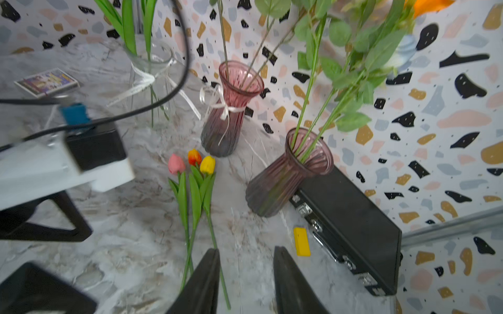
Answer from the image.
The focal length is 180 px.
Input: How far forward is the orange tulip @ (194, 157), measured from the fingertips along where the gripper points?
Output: around 32.1 centimeters
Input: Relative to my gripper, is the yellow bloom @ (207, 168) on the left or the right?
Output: left
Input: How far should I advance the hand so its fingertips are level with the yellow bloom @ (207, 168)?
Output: around 29.7 centimeters
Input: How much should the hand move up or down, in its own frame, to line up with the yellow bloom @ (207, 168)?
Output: 12.2 centimeters down
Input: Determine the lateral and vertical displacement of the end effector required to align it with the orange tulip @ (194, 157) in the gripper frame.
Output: 13.3 centimeters left, 10.8 centimeters down
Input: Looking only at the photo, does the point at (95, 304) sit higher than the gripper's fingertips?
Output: no
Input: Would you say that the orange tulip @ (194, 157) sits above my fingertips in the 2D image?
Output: yes
